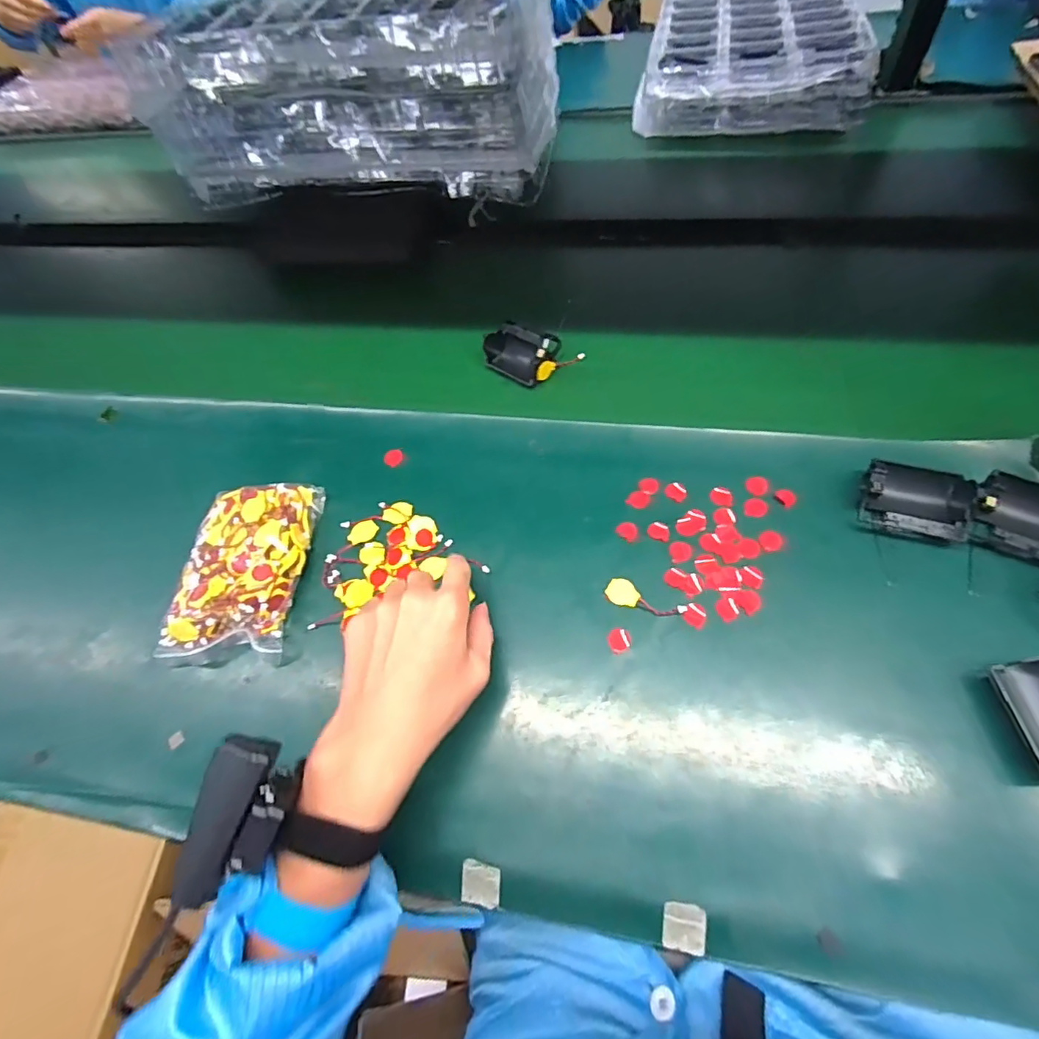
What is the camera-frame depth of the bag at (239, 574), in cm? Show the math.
Edge pixels: (265, 485), (214, 664)
Actual size parallel to the image plane ≈ 15.4 cm
Size in pixels = sqrt((265 - 214)^2 + (664 - 485)^2) = 186 px
Focal length ≈ 520 px
Distance = focal length * actual size / size in pixels = 520 * 15.4 / 186 = 43.1 cm
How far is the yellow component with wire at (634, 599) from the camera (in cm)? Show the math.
Edge pixels: (608, 583), (682, 615)
Actual size parallel to the image plane ≈ 6.1 cm
Size in pixels = sqrt((682 - 608)^2 + (615 - 583)^2) = 81 px
Distance = focal length * actual size / size in pixels = 520 * 6.1 / 81 = 39.2 cm
